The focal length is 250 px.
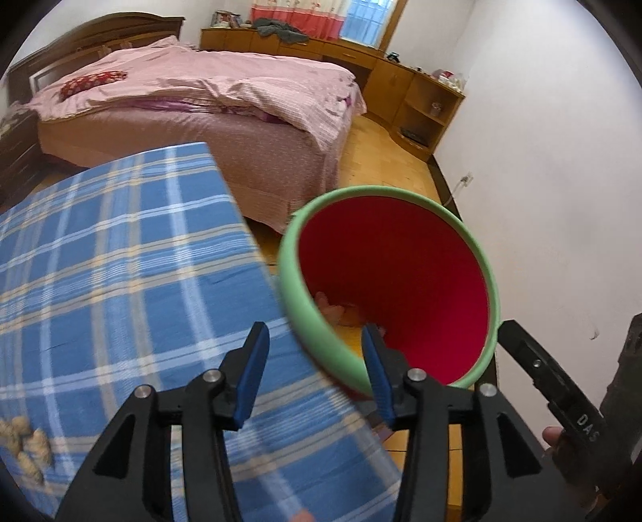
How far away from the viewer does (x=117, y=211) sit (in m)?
0.192

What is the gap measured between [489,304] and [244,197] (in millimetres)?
748

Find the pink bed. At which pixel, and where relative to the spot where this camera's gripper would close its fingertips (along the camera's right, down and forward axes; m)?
(209, 92), offset (-0.346, -0.582, 0.455)

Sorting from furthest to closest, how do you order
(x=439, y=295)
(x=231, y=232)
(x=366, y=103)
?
(x=366, y=103) → (x=439, y=295) → (x=231, y=232)

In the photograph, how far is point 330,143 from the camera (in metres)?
0.643

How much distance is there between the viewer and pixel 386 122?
2.405 metres

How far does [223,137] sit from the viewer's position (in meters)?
0.634

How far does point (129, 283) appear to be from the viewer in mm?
156

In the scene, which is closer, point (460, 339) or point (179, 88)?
point (460, 339)

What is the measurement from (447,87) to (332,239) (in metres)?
2.280

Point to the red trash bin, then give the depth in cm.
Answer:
(391, 277), 36.9 cm

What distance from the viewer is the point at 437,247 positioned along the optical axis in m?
0.302

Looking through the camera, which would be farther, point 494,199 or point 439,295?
point 494,199

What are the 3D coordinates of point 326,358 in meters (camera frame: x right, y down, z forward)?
(0.005, 0.059, 0.149)

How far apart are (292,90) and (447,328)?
0.730m

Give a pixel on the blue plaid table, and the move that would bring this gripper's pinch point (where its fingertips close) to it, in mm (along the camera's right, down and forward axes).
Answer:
(120, 273), offset (-165, -28, 28)

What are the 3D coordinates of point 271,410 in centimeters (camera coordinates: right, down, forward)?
(-3.0, 9.2, 13.6)

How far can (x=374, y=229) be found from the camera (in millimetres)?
318

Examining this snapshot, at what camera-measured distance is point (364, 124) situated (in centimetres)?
231.9

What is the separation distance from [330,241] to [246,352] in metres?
0.231
